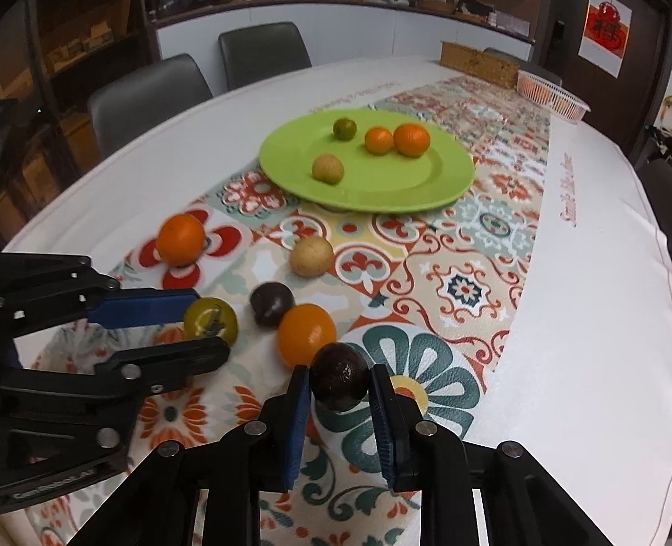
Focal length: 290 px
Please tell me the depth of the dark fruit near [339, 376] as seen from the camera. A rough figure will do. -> Around 11 cm.
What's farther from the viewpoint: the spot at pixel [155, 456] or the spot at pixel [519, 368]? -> The spot at pixel [519, 368], it's more distant.
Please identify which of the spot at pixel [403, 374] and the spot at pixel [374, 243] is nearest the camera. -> The spot at pixel [403, 374] is closest.
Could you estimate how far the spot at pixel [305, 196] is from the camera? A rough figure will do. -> The depth is 22 cm.
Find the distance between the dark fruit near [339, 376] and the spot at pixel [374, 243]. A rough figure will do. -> Just about 13 cm.
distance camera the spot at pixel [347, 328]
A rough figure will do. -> Maybe 18 cm.
